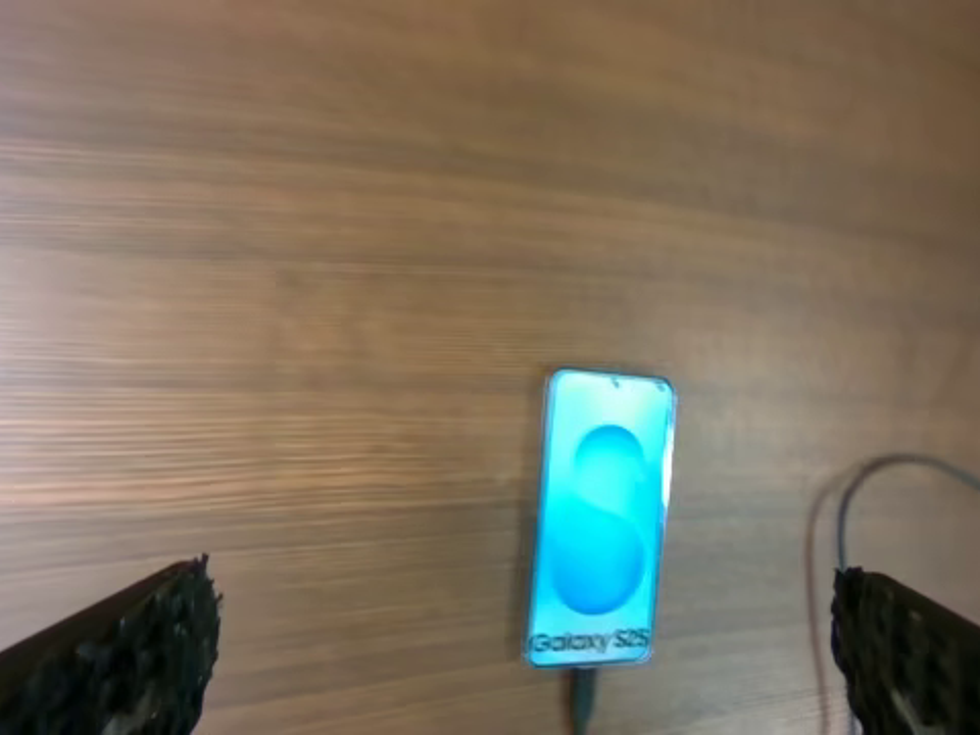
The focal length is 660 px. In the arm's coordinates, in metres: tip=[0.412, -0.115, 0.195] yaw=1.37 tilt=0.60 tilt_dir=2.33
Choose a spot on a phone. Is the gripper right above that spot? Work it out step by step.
Phone: at (607, 462)
Spot straight below the gripper: (357, 454)
Error right in the image ≈ 0.121 m
Error up in the image ≈ -0.006 m
Image right, in the arm's axes = (cos(yaw), sin(yaw)) = (cos(1.37), sin(1.37)) = (0.199, 0.980)
Image up, in the arm's axes = (-sin(yaw), cos(yaw)) = (-0.980, 0.199)
Move = error right · image right + error up · image up = 0.121 · (0.199, 0.980) + (-0.006) · (-0.980, 0.199) = (0.030, 0.117) m
Goal = tip + move = (0.412, -0.115) + (0.030, 0.117) = (0.442, 0.002) m
Length of the move = √(0.030² + 0.117²) = 0.121 m
Lined up (within 0.02 m)? 0.121 ≥ 0.02, so no
